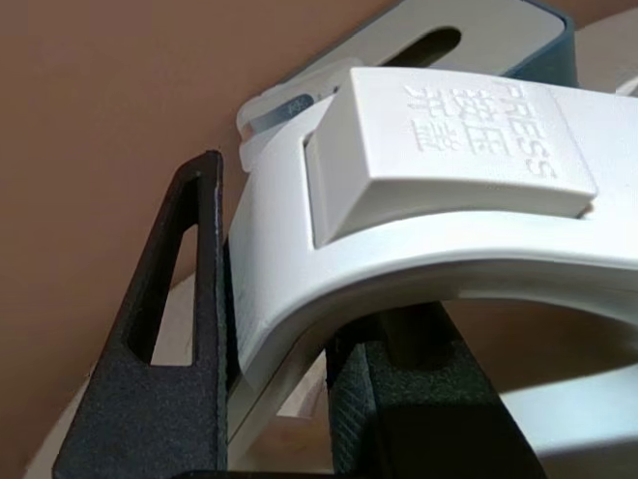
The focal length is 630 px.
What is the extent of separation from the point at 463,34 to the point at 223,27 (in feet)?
0.477

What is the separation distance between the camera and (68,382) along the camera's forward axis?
496mm

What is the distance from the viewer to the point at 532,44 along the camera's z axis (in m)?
0.363

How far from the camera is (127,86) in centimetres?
37.2

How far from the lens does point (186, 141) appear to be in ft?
1.366

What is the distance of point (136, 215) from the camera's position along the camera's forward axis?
1.419 feet

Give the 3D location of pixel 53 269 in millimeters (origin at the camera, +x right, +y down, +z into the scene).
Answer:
(-187, 21, 424)

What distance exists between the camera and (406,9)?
430mm

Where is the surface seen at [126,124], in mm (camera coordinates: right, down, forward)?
(-123, -74, 386)

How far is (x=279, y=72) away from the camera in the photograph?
0.422m

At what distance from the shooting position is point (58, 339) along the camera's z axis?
1.521ft

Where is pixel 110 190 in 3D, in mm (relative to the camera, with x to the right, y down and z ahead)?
(-140, -33, 409)

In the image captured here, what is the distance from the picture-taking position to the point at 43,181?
38.1 centimetres
